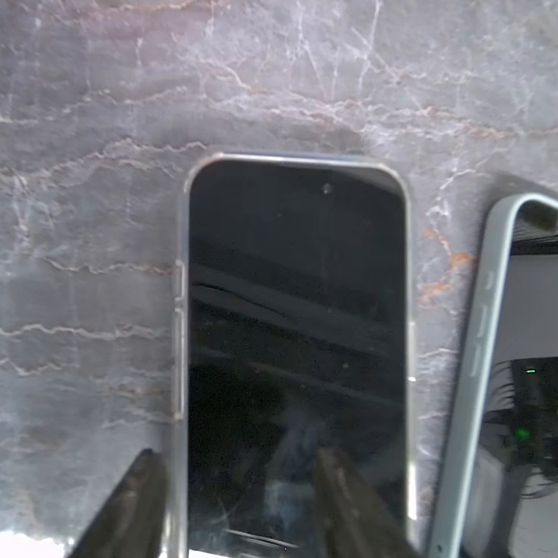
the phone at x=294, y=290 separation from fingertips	47 mm
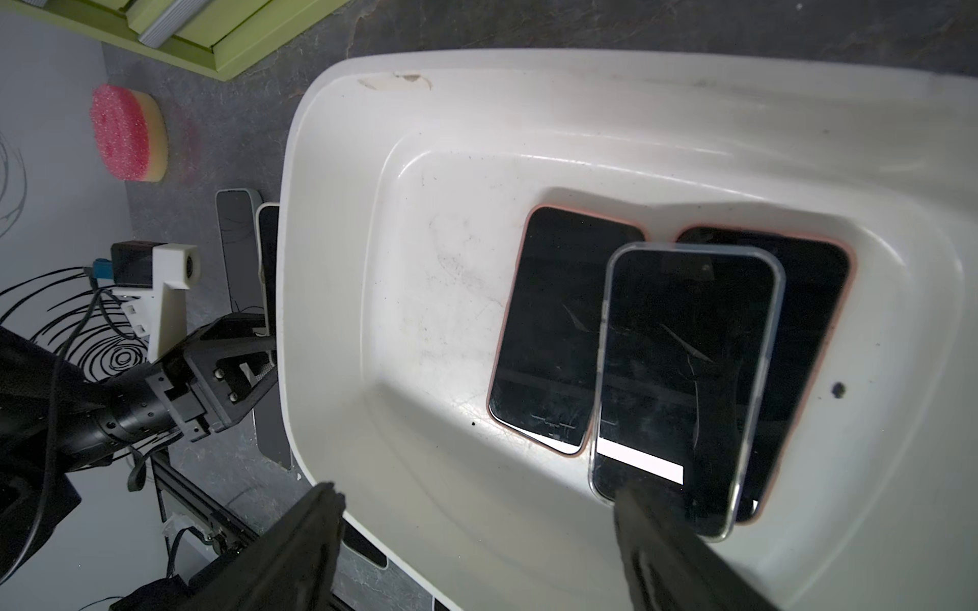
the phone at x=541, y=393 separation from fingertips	143 mm
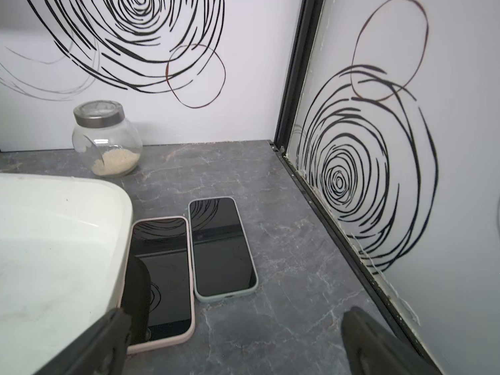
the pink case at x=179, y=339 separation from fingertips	150 mm
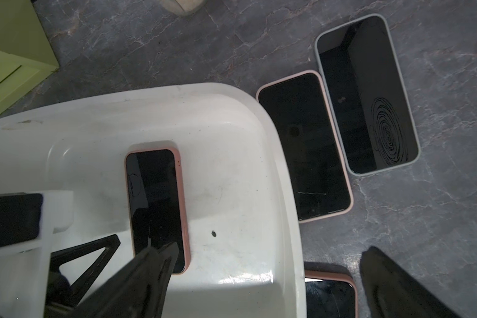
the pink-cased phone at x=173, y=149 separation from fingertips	205 mm
